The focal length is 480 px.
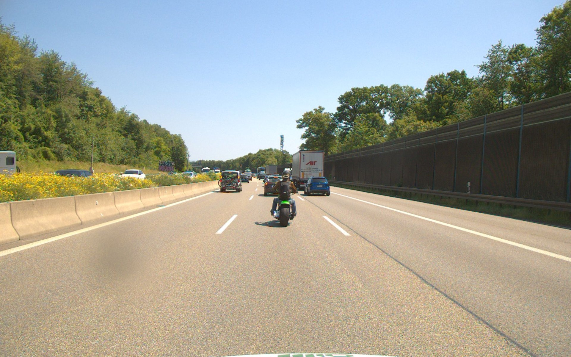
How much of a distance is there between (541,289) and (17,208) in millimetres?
10710

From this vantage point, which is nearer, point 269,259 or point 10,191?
point 269,259

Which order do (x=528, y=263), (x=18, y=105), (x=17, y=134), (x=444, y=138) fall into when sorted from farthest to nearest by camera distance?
(x=18, y=105) > (x=17, y=134) > (x=444, y=138) > (x=528, y=263)

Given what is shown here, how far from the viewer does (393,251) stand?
9796mm

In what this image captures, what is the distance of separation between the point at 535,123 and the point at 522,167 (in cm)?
205

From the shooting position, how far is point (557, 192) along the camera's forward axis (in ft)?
65.0

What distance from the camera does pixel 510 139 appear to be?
2400 centimetres

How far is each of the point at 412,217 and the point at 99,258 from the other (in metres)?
12.6

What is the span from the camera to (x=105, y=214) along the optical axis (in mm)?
16297

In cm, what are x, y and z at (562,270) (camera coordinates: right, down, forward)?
(453, 151, 797)

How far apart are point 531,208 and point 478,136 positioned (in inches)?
335

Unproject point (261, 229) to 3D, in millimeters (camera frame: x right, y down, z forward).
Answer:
(-817, 1459, 13722)

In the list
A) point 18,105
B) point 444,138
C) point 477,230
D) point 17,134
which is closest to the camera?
point 477,230

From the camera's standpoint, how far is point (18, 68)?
71536 millimetres

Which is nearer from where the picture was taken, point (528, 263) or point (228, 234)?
point (528, 263)

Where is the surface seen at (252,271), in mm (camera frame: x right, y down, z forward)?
(-593, 1453, 7628)

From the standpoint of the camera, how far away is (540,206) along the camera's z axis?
18635mm

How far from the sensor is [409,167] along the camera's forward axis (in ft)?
135

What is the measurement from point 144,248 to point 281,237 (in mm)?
3415

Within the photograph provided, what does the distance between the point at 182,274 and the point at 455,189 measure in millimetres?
26444

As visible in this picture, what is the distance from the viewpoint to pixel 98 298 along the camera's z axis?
19.5 ft

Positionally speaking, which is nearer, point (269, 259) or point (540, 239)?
point (269, 259)

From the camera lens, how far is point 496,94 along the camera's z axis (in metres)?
76.5
